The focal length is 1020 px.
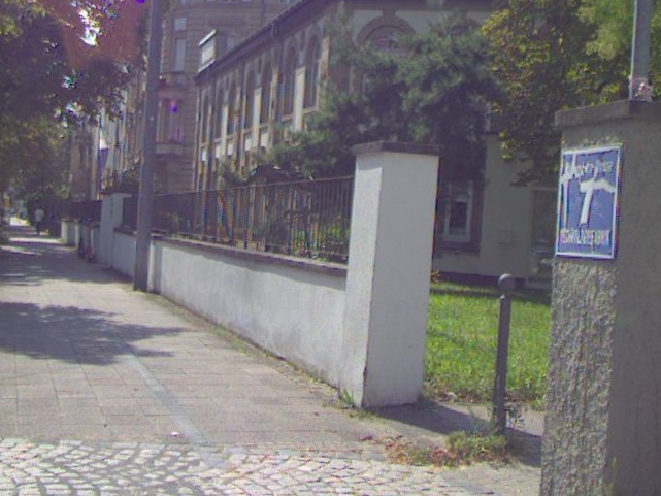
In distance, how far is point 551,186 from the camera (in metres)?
5.10

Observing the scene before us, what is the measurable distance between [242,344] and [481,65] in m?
12.4

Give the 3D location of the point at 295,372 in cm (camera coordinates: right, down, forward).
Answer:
(-31, 102, 873)

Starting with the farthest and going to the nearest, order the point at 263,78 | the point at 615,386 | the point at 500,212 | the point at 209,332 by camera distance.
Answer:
the point at 263,78, the point at 500,212, the point at 209,332, the point at 615,386

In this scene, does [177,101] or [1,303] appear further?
[177,101]

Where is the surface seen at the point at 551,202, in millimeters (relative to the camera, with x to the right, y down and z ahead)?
(1062, -213, 5116)

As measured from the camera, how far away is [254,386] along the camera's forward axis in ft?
25.9

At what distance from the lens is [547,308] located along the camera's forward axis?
517 centimetres

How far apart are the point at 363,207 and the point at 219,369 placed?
2.00 m

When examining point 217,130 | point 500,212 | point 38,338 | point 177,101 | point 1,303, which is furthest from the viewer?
point 177,101

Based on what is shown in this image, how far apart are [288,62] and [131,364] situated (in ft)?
85.6

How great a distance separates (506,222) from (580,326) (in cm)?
2188

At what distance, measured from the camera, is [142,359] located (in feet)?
29.5

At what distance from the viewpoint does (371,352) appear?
25.0 ft

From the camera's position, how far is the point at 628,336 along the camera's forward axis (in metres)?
4.75

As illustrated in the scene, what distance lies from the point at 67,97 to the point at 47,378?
23.1 meters

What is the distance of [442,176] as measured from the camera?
25.0 metres

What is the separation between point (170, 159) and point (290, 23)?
26.5 metres

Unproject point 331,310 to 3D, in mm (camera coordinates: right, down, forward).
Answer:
(-9, 490, 8357)

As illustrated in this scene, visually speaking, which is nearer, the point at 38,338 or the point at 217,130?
the point at 38,338

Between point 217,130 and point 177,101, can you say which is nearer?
point 217,130

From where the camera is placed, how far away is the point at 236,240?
12110 millimetres

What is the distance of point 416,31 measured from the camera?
23032mm
